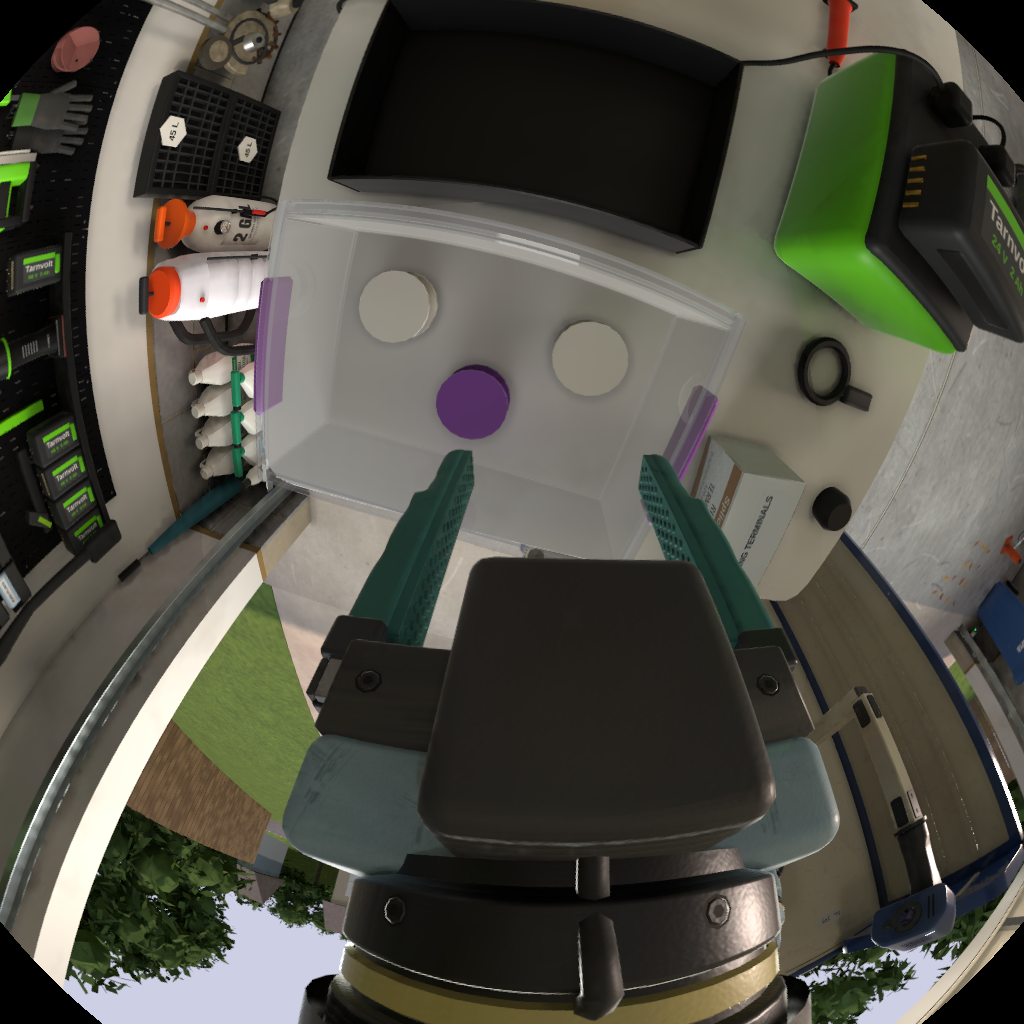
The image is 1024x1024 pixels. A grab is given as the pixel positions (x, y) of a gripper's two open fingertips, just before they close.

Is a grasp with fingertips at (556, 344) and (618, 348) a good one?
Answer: No

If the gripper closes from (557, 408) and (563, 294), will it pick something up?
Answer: Yes

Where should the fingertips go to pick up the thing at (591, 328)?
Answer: [[544, 379], [630, 330]]

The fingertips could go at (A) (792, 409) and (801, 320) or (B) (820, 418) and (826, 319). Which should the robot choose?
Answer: B

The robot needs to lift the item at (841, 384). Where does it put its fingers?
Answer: [[817, 414], [835, 327]]

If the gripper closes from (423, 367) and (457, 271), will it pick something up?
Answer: No

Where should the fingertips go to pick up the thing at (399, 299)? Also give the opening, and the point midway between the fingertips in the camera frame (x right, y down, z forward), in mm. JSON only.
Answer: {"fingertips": [[396, 258], [409, 352]], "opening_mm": 73, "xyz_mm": [-79, -150, 253]}

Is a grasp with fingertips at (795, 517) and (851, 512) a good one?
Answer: Yes

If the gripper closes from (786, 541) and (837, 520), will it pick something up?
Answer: No

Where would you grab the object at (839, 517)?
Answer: [[808, 526], [846, 481]]

